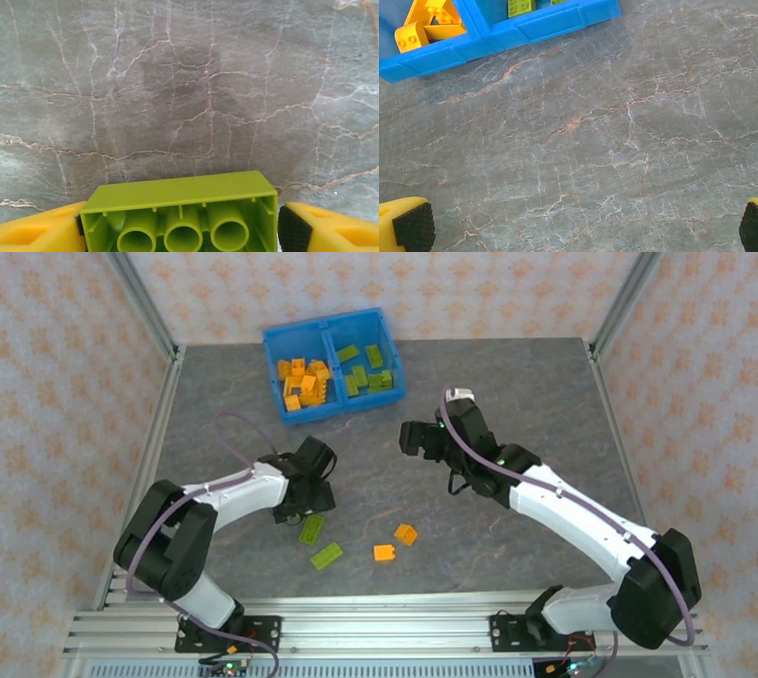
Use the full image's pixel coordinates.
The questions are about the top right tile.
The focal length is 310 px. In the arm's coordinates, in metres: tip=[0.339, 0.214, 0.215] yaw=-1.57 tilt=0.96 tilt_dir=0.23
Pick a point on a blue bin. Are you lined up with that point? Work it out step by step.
Blue bin: at (543, 25)
Going straight down, the gripper lands at: (658, 237)
Error right in the image: about -0.096 m
Error up in the image: about 0.208 m
Image right, in the arm's axes = (cos(yaw), sin(yaw)) = (cos(-1.57), sin(-1.57)) = (0.001, -1.000)
Image up, in the arm's axes = (-sin(yaw), cos(yaw)) = (1.000, 0.001)
Move = error right * image right + error up * image up = -0.096 * (0.001, -1.000) + 0.208 * (1.000, 0.001) = (0.208, 0.096) m
Goal = tip + move = (0.339, 0.214) + (0.208, 0.096) = (0.547, 0.310) m
Distance to move = sqrt(0.208^2 + 0.096^2) = 0.229 m
Lined up (within 0.02 m)? 0.229 >= 0.02, so no
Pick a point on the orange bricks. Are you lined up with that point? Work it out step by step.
Orange bricks: at (431, 9)
Going straight down, the gripper lands at: (658, 237)
Error right in the image: about -0.257 m
Error up in the image: about 0.271 m
Image right, in the arm's axes = (cos(yaw), sin(yaw)) = (cos(-1.57), sin(-1.57)) = (0.001, -1.000)
Image up, in the arm's axes = (-sin(yaw), cos(yaw)) = (1.000, 0.001)
Move = error right * image right + error up * image up = -0.257 * (0.001, -1.000) + 0.271 * (1.000, 0.001) = (0.271, 0.257) m
Goal = tip + move = (0.339, 0.214) + (0.271, 0.257) = (0.610, 0.471) m
Distance to move = sqrt(0.271^2 + 0.257^2) = 0.373 m
Lined up (within 0.02 m)? 0.373 >= 0.02, so no
